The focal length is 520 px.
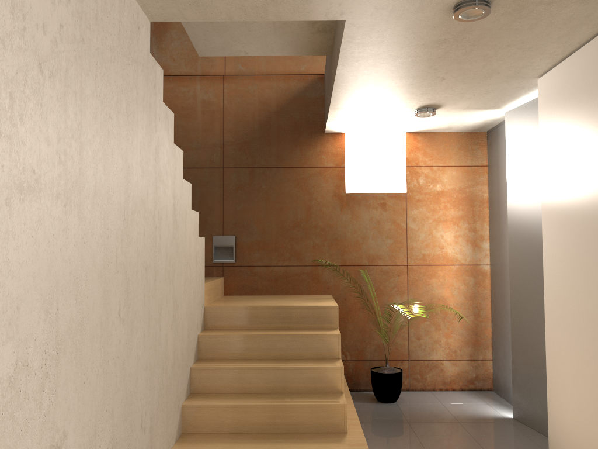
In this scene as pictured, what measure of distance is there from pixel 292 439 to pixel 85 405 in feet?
5.39

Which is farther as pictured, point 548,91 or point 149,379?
point 548,91

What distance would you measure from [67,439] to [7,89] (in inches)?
43.6

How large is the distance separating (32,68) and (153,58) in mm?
1283

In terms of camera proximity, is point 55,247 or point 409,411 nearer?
point 55,247

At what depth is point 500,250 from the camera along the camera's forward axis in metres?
4.78

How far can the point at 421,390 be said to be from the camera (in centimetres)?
500

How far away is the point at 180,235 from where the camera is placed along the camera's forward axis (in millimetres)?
3284

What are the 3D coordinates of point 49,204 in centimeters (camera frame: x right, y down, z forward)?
(-76, -6, 159)

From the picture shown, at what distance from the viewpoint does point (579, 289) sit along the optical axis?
9.89 ft

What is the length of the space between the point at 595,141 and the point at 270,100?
3.11 m

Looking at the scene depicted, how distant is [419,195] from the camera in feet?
16.7

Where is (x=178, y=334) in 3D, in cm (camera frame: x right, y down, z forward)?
(-75, 68, 321)

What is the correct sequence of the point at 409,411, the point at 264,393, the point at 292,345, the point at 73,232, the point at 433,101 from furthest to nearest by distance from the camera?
the point at 409,411 > the point at 433,101 > the point at 292,345 > the point at 264,393 > the point at 73,232

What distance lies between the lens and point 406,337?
16.5 feet

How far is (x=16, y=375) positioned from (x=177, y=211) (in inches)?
73.9

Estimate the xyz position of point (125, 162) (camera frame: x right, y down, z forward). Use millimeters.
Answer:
(-759, -273, 2271)

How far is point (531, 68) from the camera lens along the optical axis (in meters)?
3.35

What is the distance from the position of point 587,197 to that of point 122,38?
2.57 m

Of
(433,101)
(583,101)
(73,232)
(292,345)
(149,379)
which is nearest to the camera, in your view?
(73,232)

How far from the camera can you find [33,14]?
1.50 metres

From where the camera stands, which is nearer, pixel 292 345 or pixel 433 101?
pixel 292 345

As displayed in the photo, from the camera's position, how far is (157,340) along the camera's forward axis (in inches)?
108
